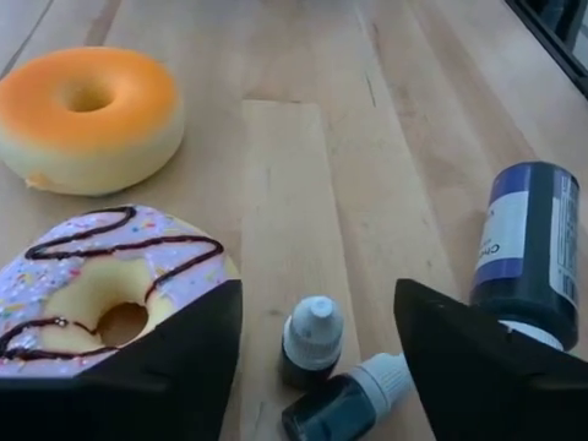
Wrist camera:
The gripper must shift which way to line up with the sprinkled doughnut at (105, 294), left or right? left
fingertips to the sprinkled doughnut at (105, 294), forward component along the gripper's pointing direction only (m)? 0.014m
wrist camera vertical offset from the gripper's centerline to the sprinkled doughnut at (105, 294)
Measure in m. down by 0.009m
